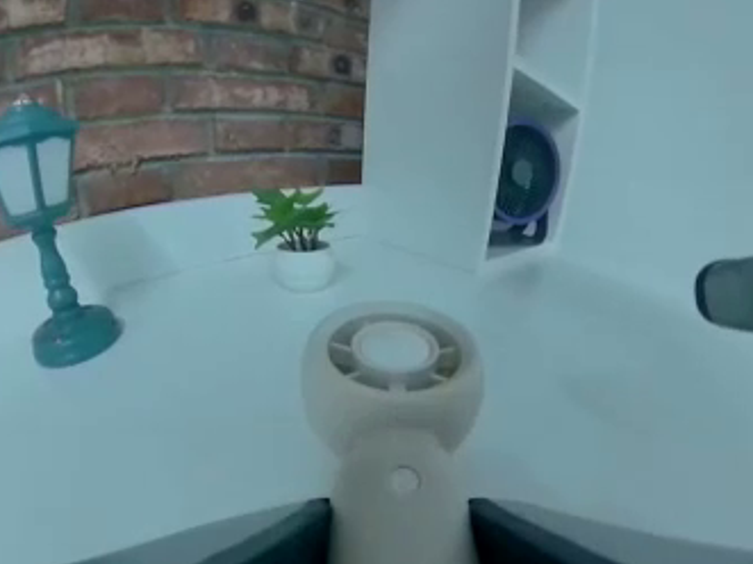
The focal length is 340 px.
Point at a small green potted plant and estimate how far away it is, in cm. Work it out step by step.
Position in the image: (294, 217)
Edges: (294, 189), (294, 289)
Size in pixels = 289 − 189 = 100 px
True size ≈ 9.9 cm
Distance = focal length × true size ÷ size in pixels = 340 × 9.9 ÷ 100 = 33.7 cm
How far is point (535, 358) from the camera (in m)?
0.270
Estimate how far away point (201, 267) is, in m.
0.384
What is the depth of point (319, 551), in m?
0.082
